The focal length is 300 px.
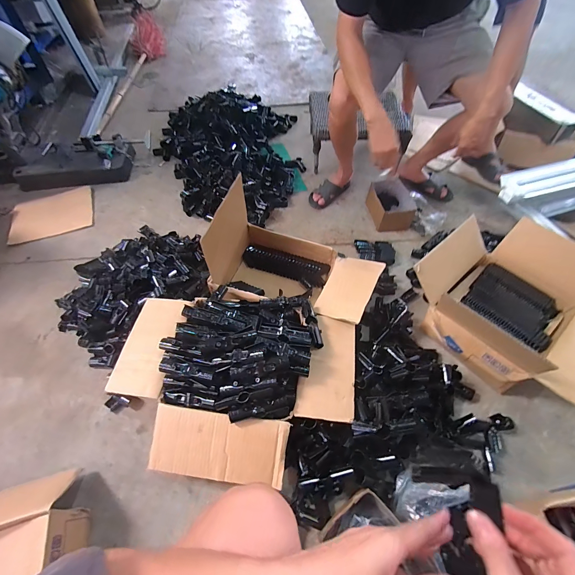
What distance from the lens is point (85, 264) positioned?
3.381ft

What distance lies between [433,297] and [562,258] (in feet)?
1.22

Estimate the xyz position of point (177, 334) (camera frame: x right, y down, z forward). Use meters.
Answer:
(-0.257, 0.111, 0.699)

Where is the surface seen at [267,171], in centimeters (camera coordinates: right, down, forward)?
(-8.7, -49.9, 129.1)

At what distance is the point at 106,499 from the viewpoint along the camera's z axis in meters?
0.69

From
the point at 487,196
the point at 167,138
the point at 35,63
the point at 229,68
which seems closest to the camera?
the point at 487,196

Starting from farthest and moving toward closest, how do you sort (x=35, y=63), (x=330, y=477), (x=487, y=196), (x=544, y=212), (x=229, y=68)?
(x=229, y=68) > (x=35, y=63) > (x=487, y=196) > (x=544, y=212) > (x=330, y=477)

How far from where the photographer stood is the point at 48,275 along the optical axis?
3.336 feet

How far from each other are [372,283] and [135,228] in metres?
0.90

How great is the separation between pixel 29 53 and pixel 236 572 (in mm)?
2505

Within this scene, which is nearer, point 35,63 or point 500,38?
point 500,38

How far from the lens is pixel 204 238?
2.459 feet

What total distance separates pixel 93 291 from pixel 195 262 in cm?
32.0

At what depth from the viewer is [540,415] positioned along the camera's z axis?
800 mm

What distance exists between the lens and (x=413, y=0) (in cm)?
85.9

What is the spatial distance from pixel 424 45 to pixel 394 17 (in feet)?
0.52

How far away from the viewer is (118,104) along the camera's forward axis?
169.6 cm

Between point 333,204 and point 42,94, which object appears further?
point 42,94

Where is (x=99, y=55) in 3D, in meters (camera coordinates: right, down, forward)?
(-1.090, -1.349, 1.741)

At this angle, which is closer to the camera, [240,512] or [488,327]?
[240,512]

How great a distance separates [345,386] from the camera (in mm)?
697

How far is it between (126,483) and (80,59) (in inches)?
81.79

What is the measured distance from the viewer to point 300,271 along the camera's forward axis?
1034 millimetres
